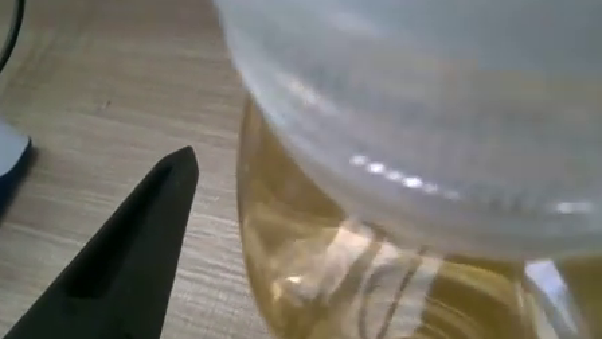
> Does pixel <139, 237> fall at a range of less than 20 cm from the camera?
Yes.
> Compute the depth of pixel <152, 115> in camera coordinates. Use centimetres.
25.5 cm.
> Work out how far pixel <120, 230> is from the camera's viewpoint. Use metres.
0.088 m.
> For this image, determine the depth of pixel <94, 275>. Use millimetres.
80 mm.
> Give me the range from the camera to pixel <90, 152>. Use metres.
0.250 m.
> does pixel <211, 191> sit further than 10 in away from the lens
No.
